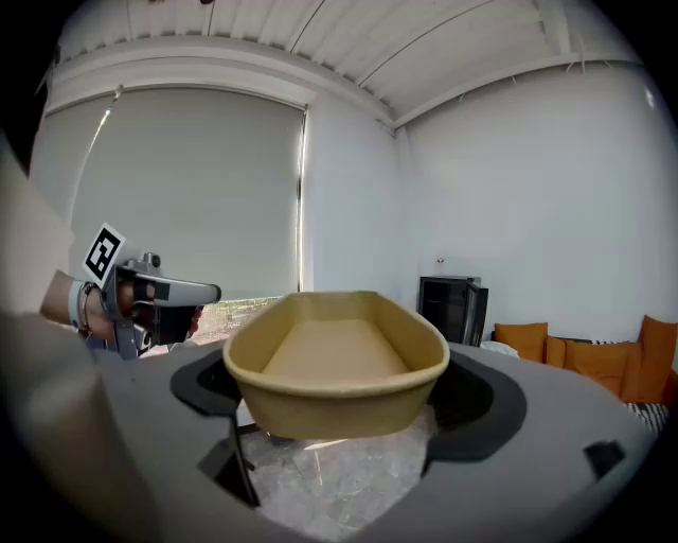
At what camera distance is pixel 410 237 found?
1.544m

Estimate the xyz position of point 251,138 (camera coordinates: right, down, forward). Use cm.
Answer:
(-66.2, -97.1, 91.1)

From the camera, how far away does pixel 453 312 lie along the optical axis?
39.92 inches

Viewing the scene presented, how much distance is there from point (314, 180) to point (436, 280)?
44.55 inches

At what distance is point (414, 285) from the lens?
1491 mm

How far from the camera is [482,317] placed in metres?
0.521

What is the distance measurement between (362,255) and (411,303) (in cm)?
75.0

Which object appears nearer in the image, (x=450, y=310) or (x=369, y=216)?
(x=450, y=310)

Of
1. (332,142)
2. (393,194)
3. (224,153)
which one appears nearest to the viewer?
(224,153)

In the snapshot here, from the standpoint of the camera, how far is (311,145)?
1048mm

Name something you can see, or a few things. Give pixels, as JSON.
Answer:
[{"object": "container", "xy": [333, 356]}]

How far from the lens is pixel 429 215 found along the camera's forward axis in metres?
1.408

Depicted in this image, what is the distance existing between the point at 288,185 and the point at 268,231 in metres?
0.400

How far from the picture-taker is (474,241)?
1.090 meters

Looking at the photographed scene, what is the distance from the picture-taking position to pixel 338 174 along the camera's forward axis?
1.143 metres

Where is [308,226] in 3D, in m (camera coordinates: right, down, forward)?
(-0.215, -0.286, 1.068)

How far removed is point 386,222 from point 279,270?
1.032 m
